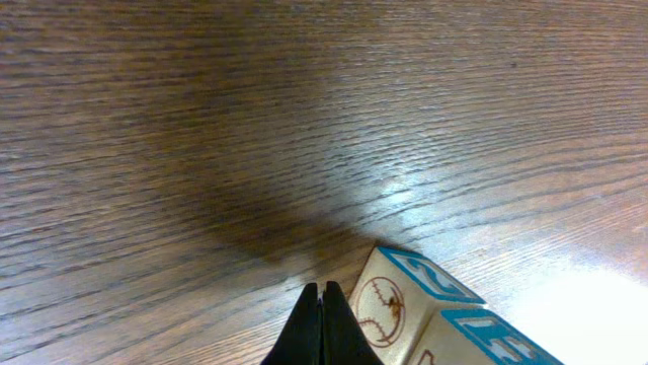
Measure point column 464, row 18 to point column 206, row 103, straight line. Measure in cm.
Looks like 8.2 cm.

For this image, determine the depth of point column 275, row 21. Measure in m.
Looks like 0.076 m.

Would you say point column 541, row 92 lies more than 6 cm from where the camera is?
Yes.

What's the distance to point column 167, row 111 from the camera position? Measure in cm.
7.2 cm, roughly.

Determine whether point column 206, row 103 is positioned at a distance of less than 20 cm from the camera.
Yes.

